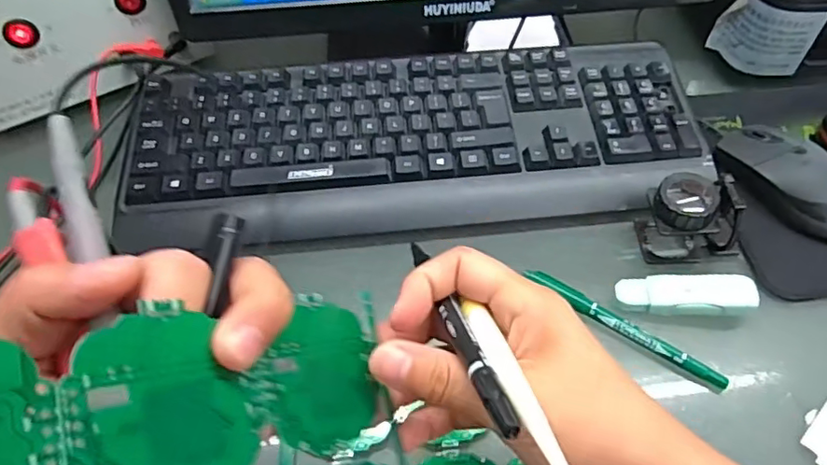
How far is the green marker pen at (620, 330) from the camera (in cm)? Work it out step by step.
Opposite edges: (524, 271), (727, 388)
Physical size across the view ~ 15.1 cm
Size in pixels = sqrt((727 - 524)**2 + (388 - 271)**2) = 234 px
Focal length ~ 560 px
Distance = focal length * physical size / size in pixels = 560 * 15.1 / 234 = 36.1 cm
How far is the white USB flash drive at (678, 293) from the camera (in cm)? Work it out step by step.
Opposite edges: (614, 294), (759, 294)
Physical size across the view ~ 9.6 cm
Size in pixels = 759 - 614 = 145 px
Distance = focal length * physical size / size in pixels = 560 * 9.6 / 145 = 37.1 cm
